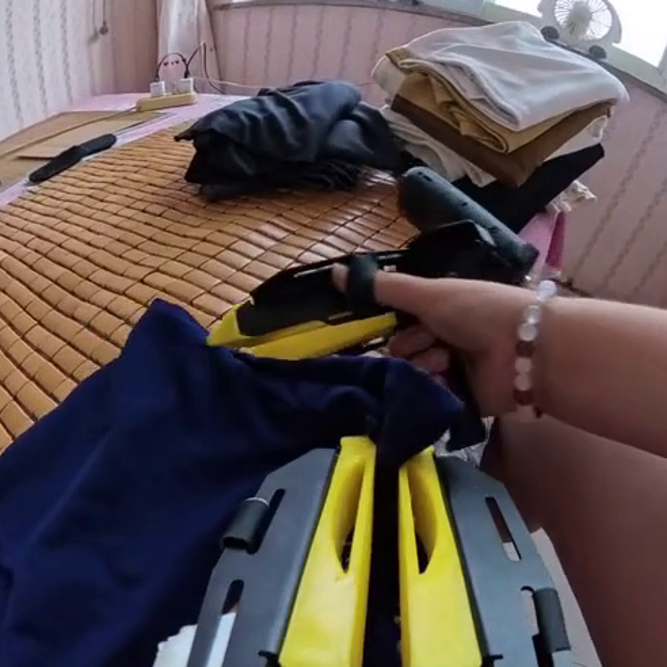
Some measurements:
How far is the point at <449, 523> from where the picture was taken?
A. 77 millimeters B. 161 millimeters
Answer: A
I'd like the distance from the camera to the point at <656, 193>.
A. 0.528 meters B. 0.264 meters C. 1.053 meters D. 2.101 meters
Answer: C
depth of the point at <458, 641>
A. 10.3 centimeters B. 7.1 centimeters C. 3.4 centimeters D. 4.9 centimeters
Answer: D
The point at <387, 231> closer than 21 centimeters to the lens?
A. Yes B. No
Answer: B
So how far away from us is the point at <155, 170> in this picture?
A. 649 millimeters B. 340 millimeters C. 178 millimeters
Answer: A
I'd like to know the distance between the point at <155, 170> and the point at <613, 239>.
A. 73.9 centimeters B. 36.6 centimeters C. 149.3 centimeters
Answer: C
